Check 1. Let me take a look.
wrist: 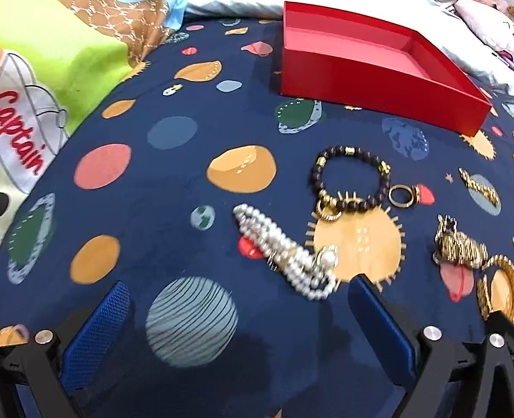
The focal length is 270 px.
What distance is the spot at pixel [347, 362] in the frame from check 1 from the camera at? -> 11.7 cm
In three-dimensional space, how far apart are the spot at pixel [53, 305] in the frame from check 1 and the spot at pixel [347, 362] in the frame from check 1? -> 16.7 cm
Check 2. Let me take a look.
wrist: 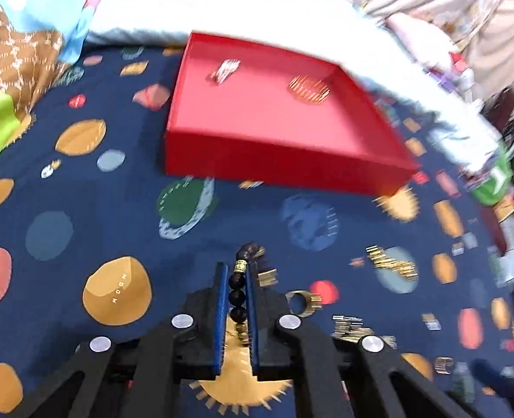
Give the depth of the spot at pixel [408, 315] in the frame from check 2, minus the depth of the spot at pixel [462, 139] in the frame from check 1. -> -3.1 cm
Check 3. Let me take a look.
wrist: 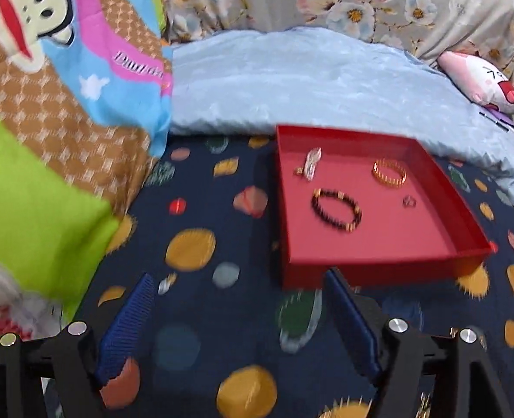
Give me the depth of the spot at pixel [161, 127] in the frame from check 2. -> 24.2 cm
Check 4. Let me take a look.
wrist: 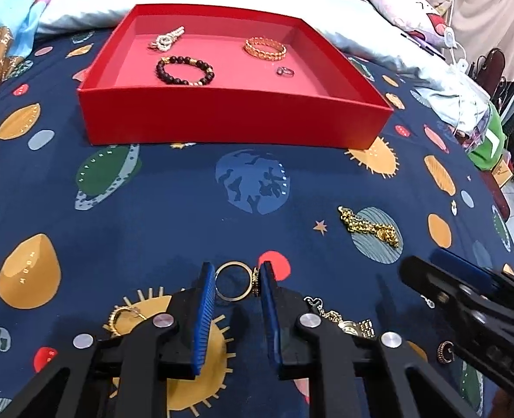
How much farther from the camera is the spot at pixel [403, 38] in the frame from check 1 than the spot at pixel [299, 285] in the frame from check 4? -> 19.4 cm
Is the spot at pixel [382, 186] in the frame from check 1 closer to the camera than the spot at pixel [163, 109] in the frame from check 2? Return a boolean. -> True
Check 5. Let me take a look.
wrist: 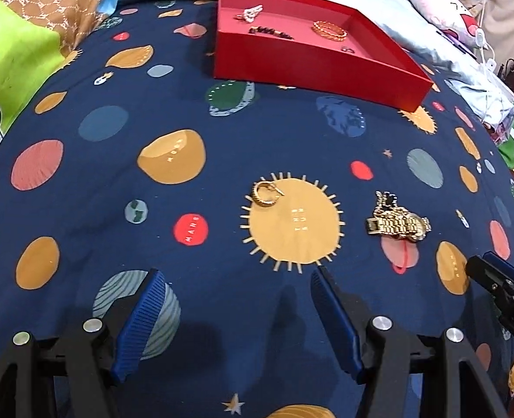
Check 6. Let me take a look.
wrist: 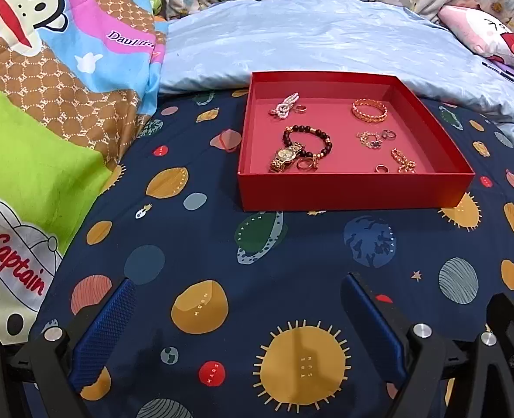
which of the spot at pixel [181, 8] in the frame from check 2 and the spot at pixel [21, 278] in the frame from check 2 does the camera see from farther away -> The spot at pixel [181, 8] in the frame from check 2
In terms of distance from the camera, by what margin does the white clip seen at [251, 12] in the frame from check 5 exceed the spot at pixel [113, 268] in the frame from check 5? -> 18.9 cm
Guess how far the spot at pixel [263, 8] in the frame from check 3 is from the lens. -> 88.8 cm
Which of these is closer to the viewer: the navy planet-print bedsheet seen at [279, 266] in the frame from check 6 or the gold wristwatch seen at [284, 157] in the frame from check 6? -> The navy planet-print bedsheet
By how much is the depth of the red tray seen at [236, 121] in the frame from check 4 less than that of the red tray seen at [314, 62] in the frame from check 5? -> 3.4 cm
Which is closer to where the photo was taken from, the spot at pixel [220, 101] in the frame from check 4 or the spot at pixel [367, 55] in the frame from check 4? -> The spot at pixel [220, 101] in the frame from check 4
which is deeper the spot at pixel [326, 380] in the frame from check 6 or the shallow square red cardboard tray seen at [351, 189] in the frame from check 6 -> The shallow square red cardboard tray seen at [351, 189] in the frame from check 6
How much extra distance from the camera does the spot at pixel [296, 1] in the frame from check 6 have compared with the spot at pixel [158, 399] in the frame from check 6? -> 69.9 cm
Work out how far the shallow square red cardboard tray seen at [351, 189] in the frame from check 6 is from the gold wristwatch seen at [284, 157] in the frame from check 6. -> 9.0 cm
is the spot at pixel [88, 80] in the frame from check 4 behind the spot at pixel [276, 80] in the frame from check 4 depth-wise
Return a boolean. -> False
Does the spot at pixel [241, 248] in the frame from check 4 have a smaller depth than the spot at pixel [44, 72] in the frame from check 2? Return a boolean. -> True
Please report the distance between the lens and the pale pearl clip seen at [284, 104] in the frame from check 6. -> 36.6 cm
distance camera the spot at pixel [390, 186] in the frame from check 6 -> 22.2 cm
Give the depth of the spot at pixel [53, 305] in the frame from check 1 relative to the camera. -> 11.6 cm
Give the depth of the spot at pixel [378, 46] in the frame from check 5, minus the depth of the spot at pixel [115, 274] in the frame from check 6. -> 9.7 cm
